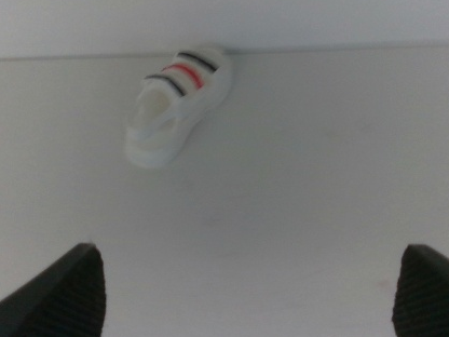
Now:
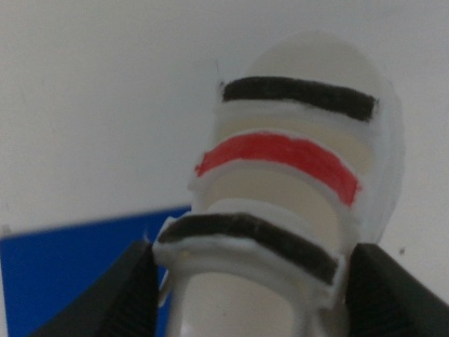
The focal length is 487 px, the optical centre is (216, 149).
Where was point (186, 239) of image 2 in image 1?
moved
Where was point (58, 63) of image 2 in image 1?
out of view
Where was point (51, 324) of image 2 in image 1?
on the gripper
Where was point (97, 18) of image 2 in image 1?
[29, 233]
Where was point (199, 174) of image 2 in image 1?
moved
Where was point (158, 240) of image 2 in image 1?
on the gripper
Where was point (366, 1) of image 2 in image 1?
[213, 253]
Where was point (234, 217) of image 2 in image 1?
moved
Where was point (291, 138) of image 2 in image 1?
moved
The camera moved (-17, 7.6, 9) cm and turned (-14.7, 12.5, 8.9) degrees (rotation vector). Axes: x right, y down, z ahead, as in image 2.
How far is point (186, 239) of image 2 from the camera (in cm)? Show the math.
Same point in image 1: it moved, so can't triangulate
Depth by eye ≈ 9.8 cm
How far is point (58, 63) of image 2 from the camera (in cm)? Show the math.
Same point in image 1: out of view, so can't triangulate
Depth by eye ≈ 28.3 cm
